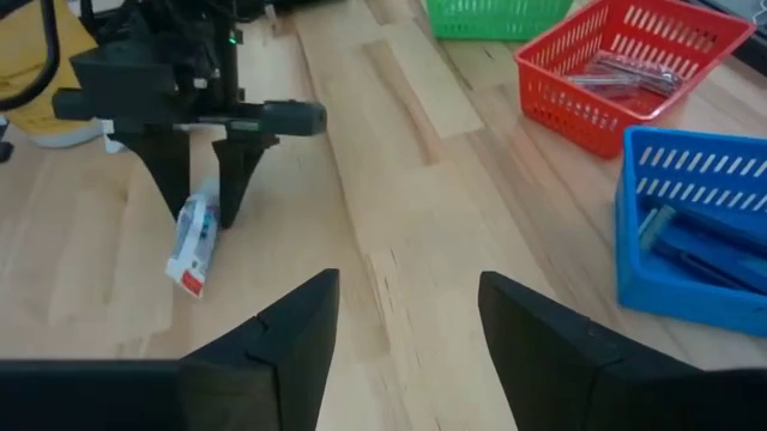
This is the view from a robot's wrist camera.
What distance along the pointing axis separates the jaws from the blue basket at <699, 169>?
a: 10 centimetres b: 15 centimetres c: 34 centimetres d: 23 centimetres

b

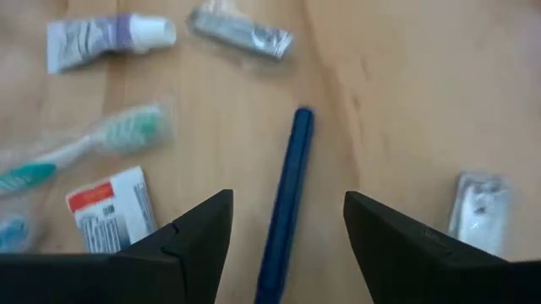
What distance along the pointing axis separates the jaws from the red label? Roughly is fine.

2 centimetres

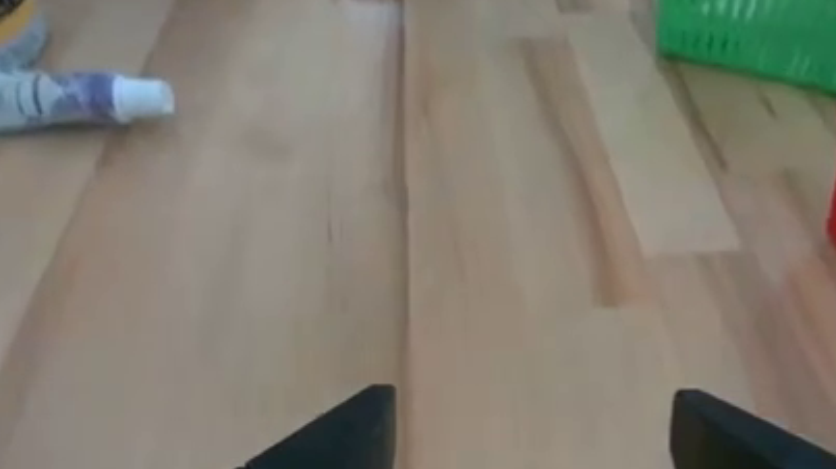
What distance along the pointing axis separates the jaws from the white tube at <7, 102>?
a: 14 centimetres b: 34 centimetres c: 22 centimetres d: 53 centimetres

c

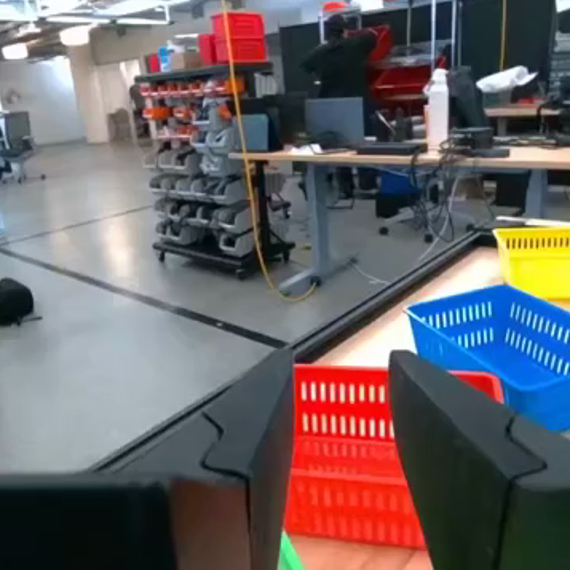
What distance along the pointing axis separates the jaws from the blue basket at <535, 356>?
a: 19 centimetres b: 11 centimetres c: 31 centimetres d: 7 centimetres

c

